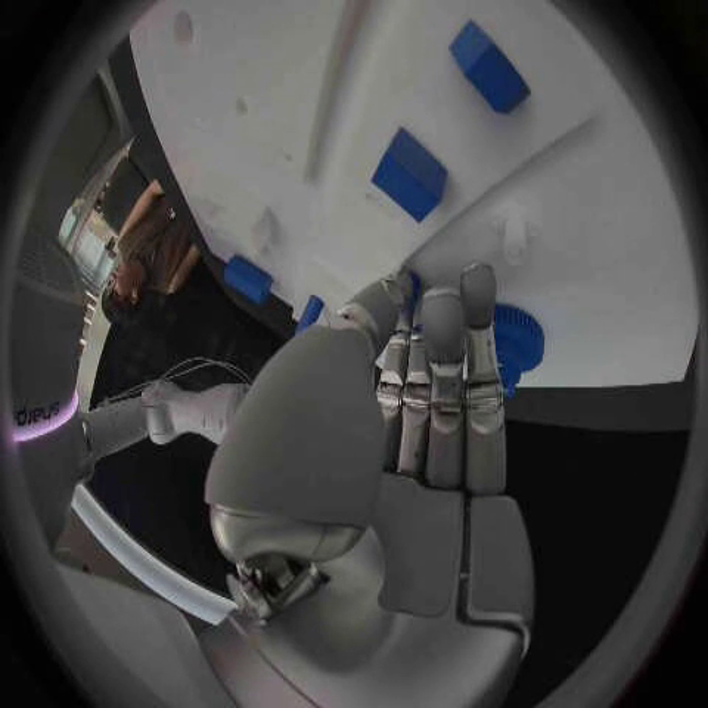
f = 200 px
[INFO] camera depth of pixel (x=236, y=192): 11.6 centimetres
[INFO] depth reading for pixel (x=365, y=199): 8.4 centimetres
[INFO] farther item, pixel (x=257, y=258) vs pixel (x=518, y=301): pixel (x=257, y=258)
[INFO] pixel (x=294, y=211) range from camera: 12.1 centimetres
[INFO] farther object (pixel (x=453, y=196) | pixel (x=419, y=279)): pixel (x=419, y=279)
